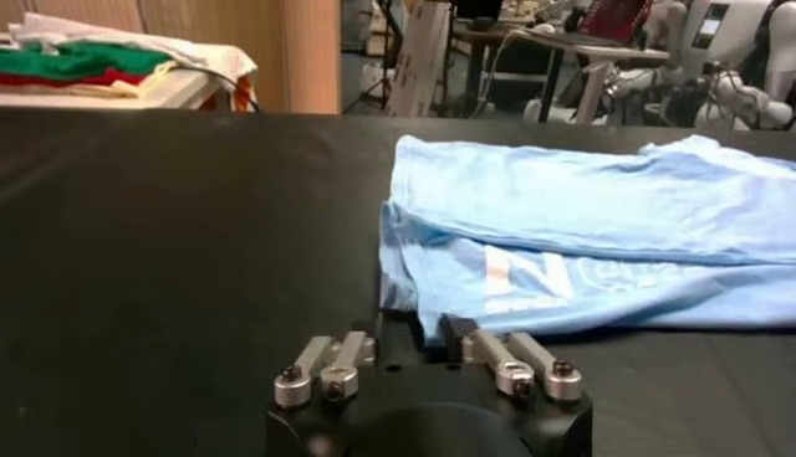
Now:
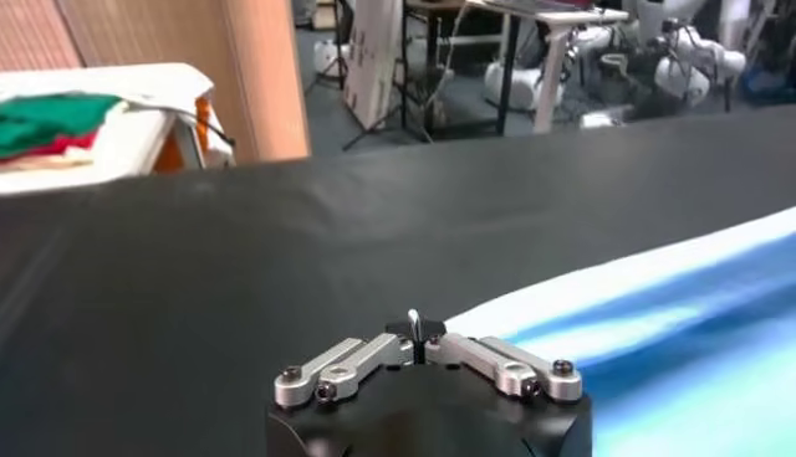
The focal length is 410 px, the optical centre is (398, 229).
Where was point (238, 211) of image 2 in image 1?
[251, 140]
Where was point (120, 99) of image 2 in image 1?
[170, 58]
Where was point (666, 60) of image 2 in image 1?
[705, 103]
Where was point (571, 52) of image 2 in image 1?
[610, 90]
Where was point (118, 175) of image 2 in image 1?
[154, 106]
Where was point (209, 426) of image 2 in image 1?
[180, 271]
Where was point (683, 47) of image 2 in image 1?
[723, 90]
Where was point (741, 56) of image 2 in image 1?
[788, 108]
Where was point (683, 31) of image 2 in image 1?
[724, 75]
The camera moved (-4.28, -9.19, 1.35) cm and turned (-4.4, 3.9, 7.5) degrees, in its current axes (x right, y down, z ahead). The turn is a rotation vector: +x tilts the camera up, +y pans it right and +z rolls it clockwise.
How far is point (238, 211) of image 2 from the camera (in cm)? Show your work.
Same point in image 1: (251, 140)
Lens distortion: small
Corrected for the turn = (251, 140) rotated by (4.4, -3.9, -7.5) degrees = (203, 126)
Parallax in y = 126 - 211 = -85 px
Pixels from centre = 126 - 229 = -103 px
Depth = (focal length * move down - pixels from centre * move ahead) / parallax = (410 * (-9.19) - (-103) * 1.35) / (-85) = (-3767.9 - (-139.05)) / (-85) = -3628.85 / (-85) = 42.7 cm
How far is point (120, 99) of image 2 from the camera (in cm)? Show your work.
Same point in image 1: (170, 58)
Lens distortion: small
Corrected for the turn = (170, 58) rotated by (4.4, -3.9, -7.5) degrees = (99, 47)
Parallax in y = 47 - 99 = -52 px
Pixels from centre = 47 - 229 = -182 px
Depth = (focal length * move down - pixels from centre * move ahead) / parallax = (410 * (-9.19) - (-182) * 1.35) / (-52) = (-3767.9 - (-245.7)) / (-52) = -3522.2 / (-52) = 67.7 cm
